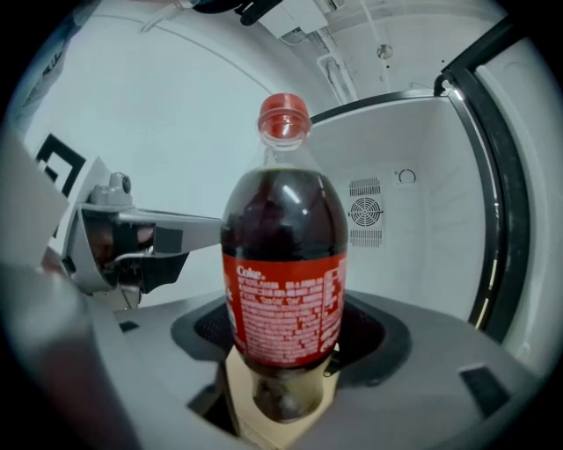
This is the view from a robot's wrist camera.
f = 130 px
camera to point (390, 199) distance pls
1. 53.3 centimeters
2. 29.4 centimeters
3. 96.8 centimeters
2
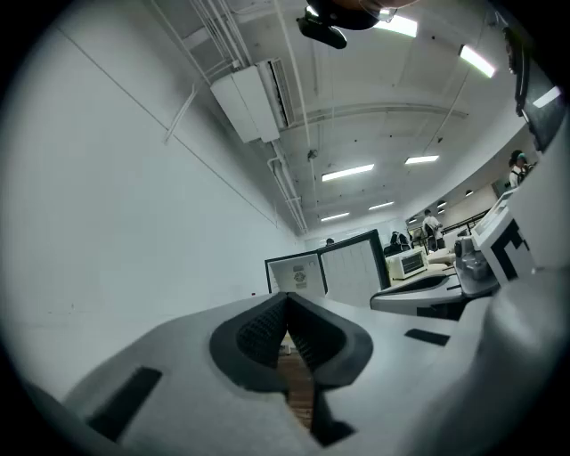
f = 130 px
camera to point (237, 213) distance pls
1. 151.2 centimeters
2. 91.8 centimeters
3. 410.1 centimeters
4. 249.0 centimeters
1
